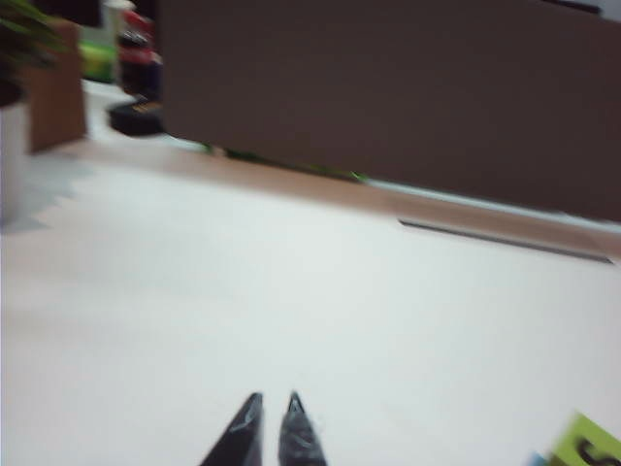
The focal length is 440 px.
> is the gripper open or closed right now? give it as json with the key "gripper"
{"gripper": "closed"}
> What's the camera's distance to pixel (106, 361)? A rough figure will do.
The distance between the lens and pixel (106, 361) is 383 mm.
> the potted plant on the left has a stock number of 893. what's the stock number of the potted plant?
it's 893
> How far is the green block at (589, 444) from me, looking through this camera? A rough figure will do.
The distance from the camera to the green block at (589, 444) is 277 mm.
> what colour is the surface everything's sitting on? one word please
white
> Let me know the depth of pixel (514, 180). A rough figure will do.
In this image, the depth of pixel (514, 180) is roughly 839 mm.
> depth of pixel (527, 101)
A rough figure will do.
Pixel (527, 101) has a depth from the camera of 756 mm.
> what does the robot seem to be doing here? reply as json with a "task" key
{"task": "reaching for a lettered block on the table"}
